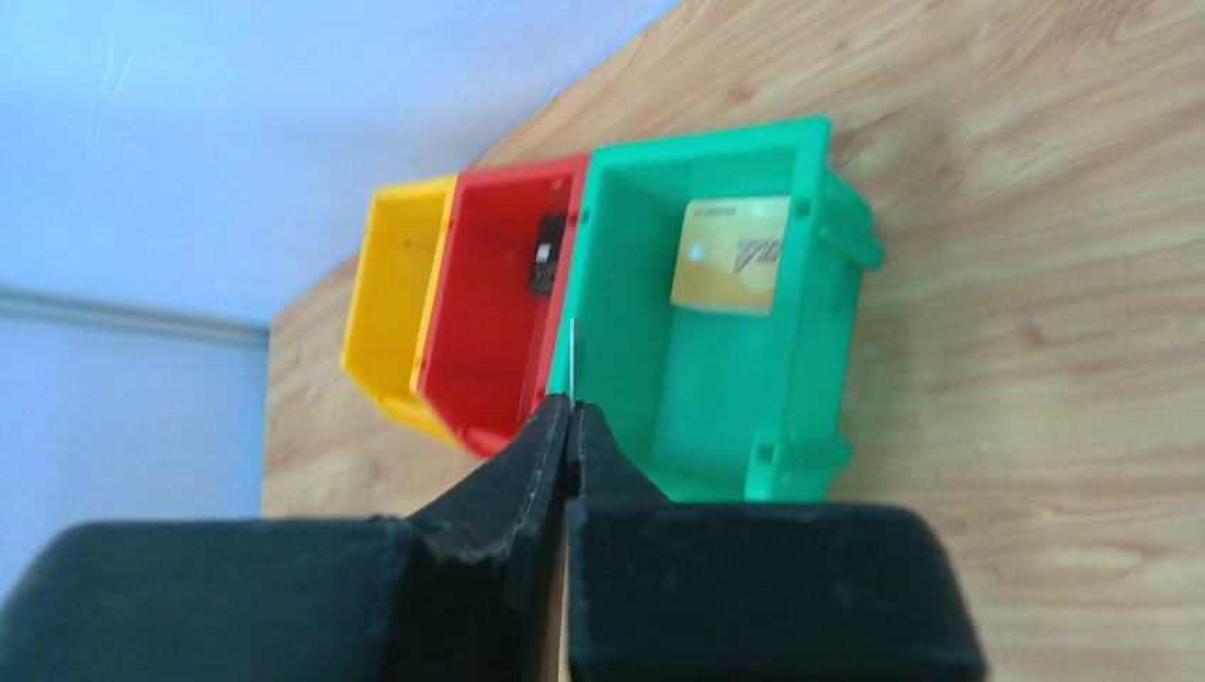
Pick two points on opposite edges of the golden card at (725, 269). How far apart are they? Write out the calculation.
Real size ≈ 5.7 cm
Edge pixels: (719, 311), (738, 198)
Size in the image = √((738 - 719)² + (311 - 198)²) = 115 px
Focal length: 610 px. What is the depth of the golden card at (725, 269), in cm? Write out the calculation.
Distance = focal length · real size / size in the image = 610 · 5.7 / 115 = 30.2 cm
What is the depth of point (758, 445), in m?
0.22
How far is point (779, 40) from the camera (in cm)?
32.9
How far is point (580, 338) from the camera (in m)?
0.29
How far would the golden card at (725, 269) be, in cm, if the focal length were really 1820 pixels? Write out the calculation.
Distance = focal length · real size / size in the image = 1820 · 5.7 / 115 = 90.2 cm
